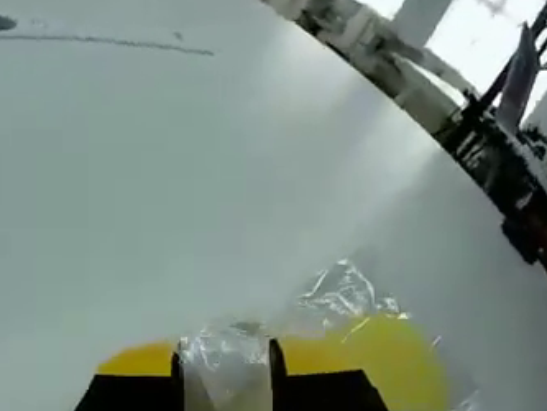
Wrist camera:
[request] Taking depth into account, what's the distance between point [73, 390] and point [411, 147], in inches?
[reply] Approximately 20.9 inches.
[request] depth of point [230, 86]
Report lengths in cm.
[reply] 33.8 centimetres or so.
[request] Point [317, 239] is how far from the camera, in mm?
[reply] About 236 millimetres from the camera.
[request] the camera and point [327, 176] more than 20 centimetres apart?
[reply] Yes.
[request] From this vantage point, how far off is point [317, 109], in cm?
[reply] It's about 41.4 centimetres away.
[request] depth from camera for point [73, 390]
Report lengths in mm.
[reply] I'd say 100 millimetres.
